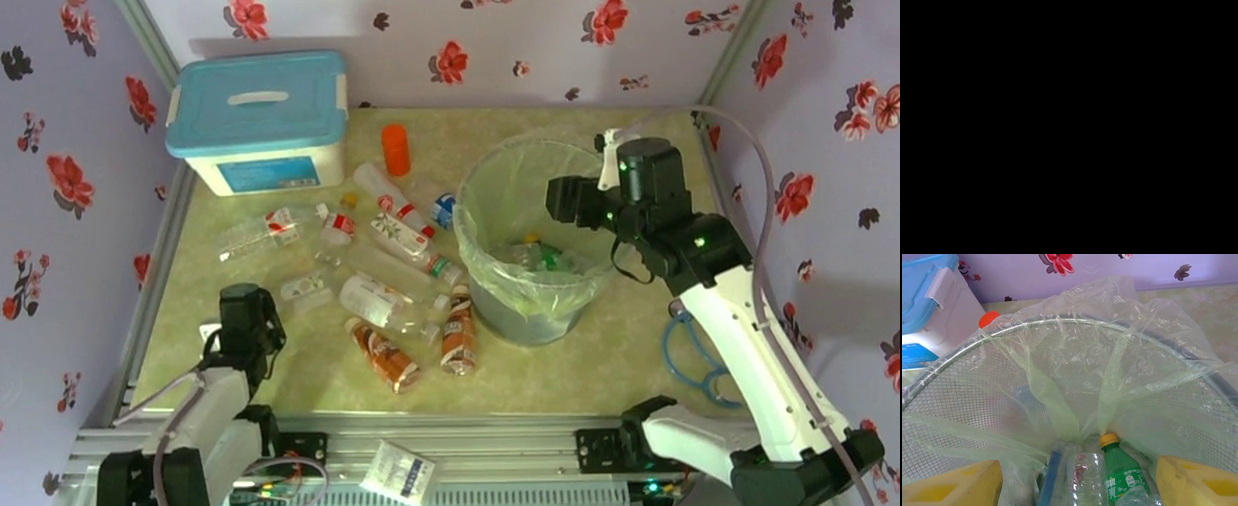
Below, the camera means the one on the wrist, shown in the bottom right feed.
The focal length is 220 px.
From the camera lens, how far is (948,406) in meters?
0.197

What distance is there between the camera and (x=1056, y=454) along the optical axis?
36.8cm

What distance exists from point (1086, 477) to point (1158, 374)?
205 millimetres

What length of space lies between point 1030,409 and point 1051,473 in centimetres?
14.8

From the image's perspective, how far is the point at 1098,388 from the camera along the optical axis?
0.230 meters

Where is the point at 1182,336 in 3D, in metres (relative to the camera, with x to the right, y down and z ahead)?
(0.068, -0.027, 0.131)

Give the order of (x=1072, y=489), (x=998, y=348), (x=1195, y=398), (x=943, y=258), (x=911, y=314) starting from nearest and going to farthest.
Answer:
(x=1195, y=398) → (x=998, y=348) → (x=1072, y=489) → (x=911, y=314) → (x=943, y=258)

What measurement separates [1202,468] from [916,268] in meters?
0.672

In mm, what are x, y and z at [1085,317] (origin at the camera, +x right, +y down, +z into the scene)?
(11, -45, 159)

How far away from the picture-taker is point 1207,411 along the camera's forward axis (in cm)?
13.4

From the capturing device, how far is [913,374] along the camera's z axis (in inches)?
24.43

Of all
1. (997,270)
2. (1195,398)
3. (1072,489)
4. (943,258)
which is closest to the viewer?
(1195,398)

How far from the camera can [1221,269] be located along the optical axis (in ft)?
1.571

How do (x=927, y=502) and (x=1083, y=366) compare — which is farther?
(x=1083, y=366)

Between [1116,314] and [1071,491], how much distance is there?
0.795ft

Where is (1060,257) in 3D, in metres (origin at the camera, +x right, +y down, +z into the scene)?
(-0.023, -0.295, 0.528)

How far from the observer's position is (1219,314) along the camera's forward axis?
0.451 m

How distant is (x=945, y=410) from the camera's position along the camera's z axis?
19.7 cm

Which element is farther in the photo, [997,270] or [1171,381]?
[997,270]

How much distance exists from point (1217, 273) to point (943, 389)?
59.2 centimetres

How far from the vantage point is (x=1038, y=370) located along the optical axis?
209 millimetres

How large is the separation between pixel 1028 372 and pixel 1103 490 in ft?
0.651

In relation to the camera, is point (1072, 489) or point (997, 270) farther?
point (997, 270)
